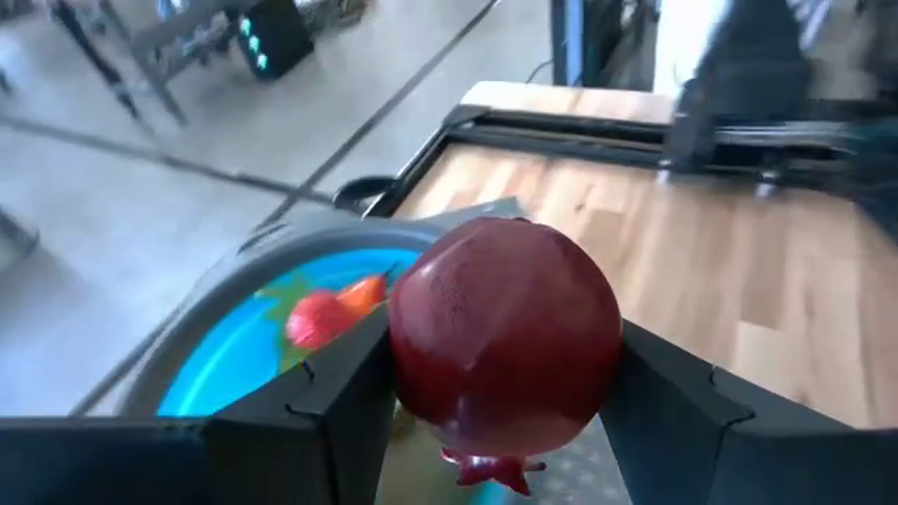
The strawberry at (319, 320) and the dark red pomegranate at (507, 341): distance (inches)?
7 in
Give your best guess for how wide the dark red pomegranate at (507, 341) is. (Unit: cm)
5 cm
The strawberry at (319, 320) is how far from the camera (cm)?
23 cm
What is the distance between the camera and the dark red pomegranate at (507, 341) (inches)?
3 in
